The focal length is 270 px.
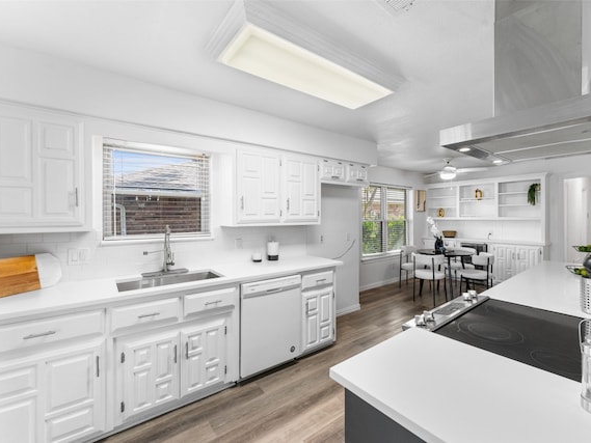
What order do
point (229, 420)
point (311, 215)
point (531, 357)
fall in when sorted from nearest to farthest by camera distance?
point (531, 357) < point (229, 420) < point (311, 215)

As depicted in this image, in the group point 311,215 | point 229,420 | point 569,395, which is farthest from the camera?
point 311,215

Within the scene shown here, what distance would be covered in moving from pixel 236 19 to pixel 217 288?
1840 millimetres

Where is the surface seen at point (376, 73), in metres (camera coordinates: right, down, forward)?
(0.59, -1.08, 1.95)

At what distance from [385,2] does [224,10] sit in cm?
85

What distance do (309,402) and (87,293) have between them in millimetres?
1811

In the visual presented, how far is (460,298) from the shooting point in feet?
5.89

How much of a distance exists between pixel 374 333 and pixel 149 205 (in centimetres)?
295

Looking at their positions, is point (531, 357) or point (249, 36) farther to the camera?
point (249, 36)

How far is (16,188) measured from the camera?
180 cm

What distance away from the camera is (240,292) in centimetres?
235

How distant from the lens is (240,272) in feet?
8.22

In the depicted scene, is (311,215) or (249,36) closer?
(249,36)

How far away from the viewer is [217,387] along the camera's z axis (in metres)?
2.24

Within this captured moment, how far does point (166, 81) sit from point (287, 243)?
208 cm

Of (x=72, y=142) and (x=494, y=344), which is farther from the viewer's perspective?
(x=72, y=142)

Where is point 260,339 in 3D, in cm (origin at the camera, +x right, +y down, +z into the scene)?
(-32, 107, 244)

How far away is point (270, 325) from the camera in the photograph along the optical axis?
2505mm

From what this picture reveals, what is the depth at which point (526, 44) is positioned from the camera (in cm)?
137

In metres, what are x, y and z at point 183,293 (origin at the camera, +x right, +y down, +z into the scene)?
(-0.84, 0.54, 2.06)

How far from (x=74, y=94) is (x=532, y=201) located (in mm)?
6885

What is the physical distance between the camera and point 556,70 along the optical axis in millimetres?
1282

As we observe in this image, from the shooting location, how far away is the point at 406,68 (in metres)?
2.01
